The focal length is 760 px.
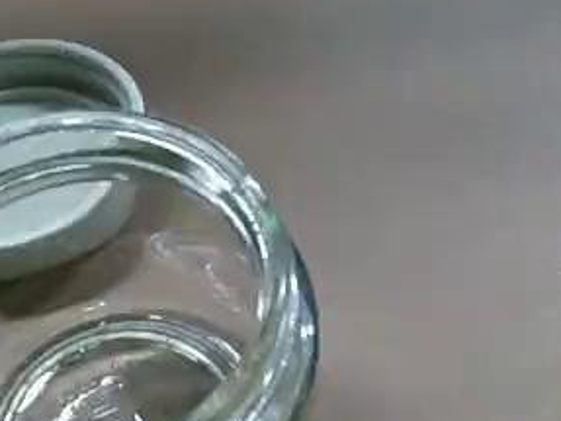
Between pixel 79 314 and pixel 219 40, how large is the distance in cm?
12.0

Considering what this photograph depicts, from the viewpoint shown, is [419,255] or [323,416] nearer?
[323,416]

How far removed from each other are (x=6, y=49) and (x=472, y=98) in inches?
5.73

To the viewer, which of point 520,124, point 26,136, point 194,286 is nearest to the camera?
point 26,136

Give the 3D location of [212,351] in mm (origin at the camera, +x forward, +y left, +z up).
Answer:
(185, 17, -35)

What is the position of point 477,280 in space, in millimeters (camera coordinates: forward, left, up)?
(205, -50, -18)

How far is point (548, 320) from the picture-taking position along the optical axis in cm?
19.8

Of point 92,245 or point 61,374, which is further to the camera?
point 92,245

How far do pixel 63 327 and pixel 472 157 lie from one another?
0.13 metres

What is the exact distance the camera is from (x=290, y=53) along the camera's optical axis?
0.26 metres

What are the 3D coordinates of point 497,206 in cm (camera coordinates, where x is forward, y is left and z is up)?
(22.1, -5.8, 0.1)

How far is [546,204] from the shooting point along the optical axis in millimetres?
222

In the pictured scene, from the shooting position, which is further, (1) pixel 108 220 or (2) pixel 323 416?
(1) pixel 108 220

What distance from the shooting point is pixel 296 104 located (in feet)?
0.81

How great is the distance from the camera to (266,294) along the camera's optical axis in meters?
0.12

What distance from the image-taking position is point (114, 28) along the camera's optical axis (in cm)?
27.5

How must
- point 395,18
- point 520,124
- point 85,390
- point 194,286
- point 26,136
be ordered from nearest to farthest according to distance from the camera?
point 26,136 < point 85,390 < point 194,286 < point 520,124 < point 395,18

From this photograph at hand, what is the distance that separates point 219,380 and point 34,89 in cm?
11.6

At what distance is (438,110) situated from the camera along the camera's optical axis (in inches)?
9.69

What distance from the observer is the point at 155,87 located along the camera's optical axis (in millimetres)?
254

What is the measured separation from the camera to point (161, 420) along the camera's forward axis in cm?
17.2

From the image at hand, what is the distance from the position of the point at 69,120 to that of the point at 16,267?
0.231 ft

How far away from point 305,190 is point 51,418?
9.7 centimetres
